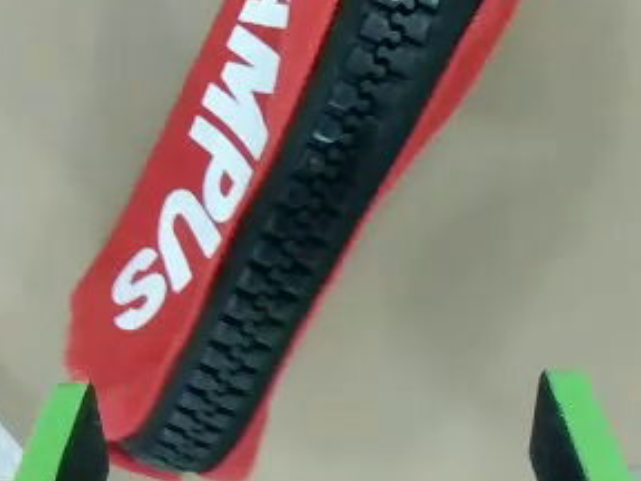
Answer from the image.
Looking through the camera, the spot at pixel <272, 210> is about 179 millimeters away.
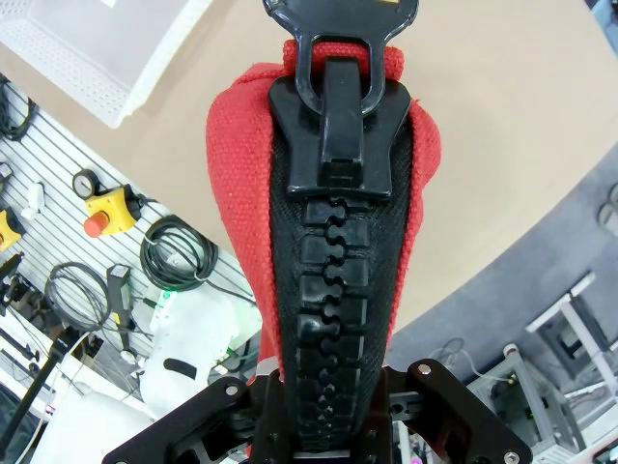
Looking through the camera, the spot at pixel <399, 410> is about 101 millimeters away.
